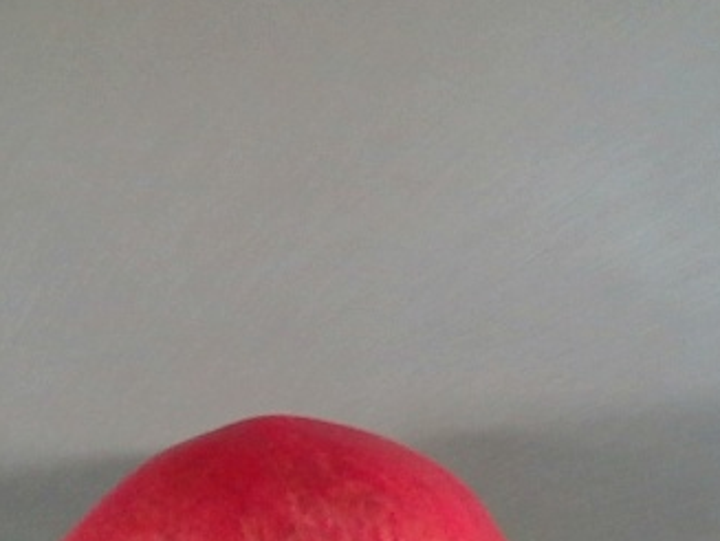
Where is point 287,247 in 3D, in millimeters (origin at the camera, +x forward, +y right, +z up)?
(199, -17, 5)

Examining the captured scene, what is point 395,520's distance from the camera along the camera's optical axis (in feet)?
0.367

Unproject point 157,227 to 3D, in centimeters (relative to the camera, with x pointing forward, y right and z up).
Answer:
(19.8, -4.7, 1.0)

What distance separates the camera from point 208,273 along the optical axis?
0.646 ft

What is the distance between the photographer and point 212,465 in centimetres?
11.8

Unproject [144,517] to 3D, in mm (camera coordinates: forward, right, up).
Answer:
(111, -29, -33)

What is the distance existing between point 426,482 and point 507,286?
0.275ft

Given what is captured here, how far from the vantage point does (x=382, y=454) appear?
0.416 feet

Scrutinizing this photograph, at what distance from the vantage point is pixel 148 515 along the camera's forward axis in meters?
0.112

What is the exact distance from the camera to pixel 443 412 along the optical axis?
0.640 ft

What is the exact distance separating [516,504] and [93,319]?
106mm

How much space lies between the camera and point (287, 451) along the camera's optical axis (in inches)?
4.74

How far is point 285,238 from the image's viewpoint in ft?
0.653

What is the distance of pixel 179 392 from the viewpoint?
191 mm
